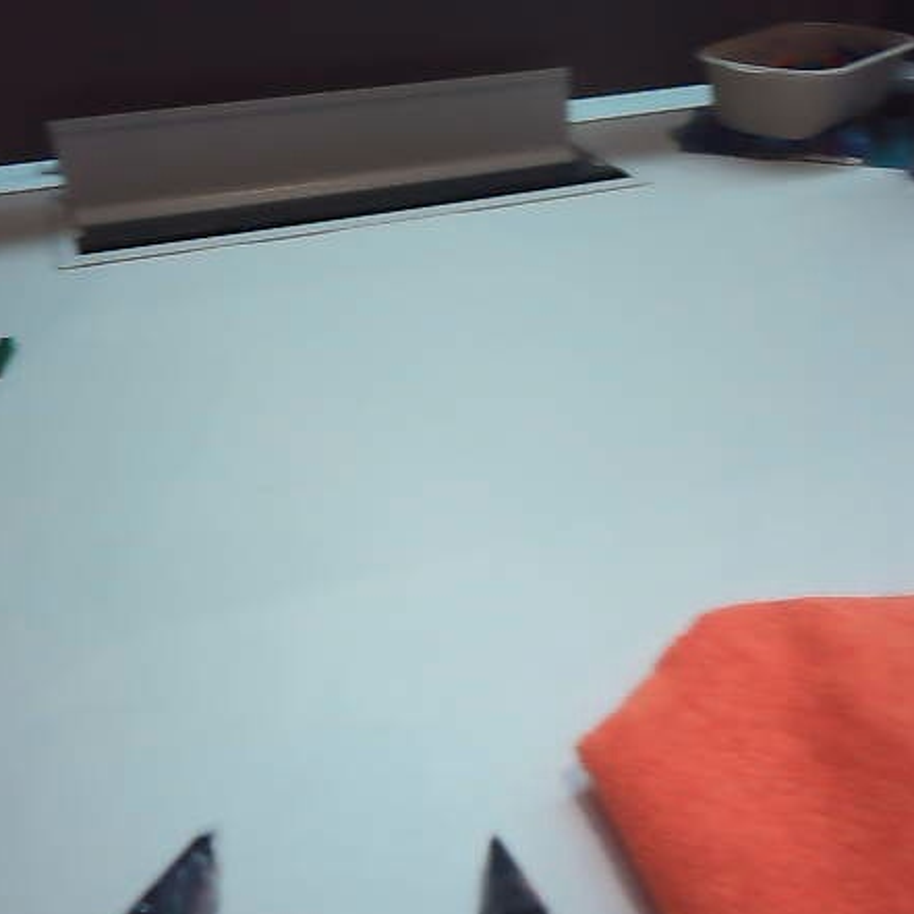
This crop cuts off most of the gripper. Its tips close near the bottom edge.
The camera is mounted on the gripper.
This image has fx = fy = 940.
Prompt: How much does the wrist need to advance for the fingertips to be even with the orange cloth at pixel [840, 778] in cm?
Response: 10.2 centimeters.

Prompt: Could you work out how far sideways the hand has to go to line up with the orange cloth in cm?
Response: 10.4 centimeters to the right.

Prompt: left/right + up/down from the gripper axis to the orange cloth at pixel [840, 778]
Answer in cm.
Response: 10.4 centimeters to the right, 8.8 centimeters down.

